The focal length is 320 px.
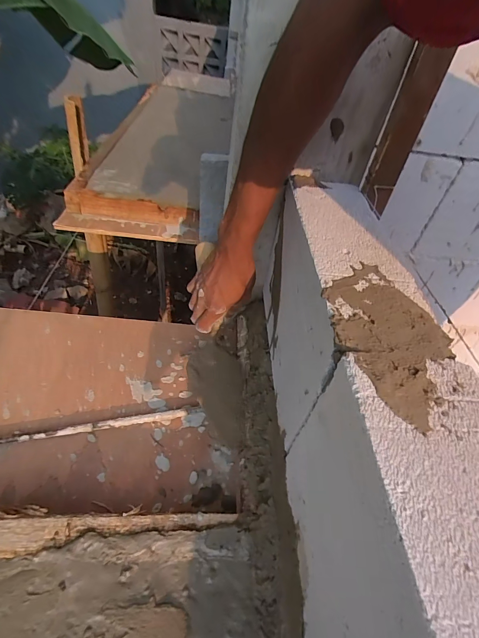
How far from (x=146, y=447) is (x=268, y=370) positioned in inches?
8.11

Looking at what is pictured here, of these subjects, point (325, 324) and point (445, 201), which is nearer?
point (325, 324)

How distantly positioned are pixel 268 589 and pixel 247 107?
525 mm

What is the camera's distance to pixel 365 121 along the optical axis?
15.47 inches

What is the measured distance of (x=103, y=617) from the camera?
11.49 inches

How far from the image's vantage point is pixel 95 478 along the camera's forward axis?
0.420 metres

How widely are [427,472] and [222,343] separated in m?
0.462

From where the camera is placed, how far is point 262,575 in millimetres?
319

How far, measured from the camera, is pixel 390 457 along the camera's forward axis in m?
0.175

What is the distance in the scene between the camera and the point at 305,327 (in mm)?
313

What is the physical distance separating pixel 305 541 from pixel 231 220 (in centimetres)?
34.5

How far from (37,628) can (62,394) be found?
0.280m

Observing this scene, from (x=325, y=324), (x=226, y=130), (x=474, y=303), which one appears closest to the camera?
(x=325, y=324)

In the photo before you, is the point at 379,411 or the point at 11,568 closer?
the point at 379,411

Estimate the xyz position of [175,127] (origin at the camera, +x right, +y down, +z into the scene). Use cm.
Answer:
(-29.0, -86.6, 143.8)

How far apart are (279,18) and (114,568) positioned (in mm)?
577

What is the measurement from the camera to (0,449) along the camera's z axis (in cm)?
42.5

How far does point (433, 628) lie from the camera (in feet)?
0.418

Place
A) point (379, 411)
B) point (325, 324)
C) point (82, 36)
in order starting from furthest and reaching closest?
point (82, 36)
point (325, 324)
point (379, 411)

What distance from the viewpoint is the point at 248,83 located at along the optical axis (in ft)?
1.186

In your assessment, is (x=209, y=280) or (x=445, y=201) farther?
(x=445, y=201)

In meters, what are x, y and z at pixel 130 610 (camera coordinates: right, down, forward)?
(-0.102, 0.271, 0.297)

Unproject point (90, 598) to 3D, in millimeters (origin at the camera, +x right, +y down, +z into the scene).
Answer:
(-140, 263, 300)
